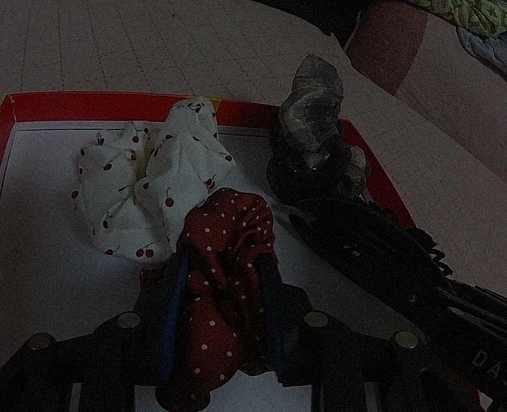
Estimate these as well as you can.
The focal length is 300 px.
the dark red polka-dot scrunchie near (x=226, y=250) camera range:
0.12m
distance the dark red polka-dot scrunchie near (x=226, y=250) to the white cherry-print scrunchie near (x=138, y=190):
0.04m
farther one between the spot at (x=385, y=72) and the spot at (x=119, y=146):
the spot at (x=385, y=72)
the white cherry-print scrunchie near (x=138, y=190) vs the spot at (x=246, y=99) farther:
the spot at (x=246, y=99)
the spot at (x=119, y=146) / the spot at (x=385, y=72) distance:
0.50m
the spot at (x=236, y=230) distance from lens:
0.12m
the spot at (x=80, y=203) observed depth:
0.11m
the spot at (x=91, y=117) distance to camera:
0.16m
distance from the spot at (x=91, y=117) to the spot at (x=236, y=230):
0.12m
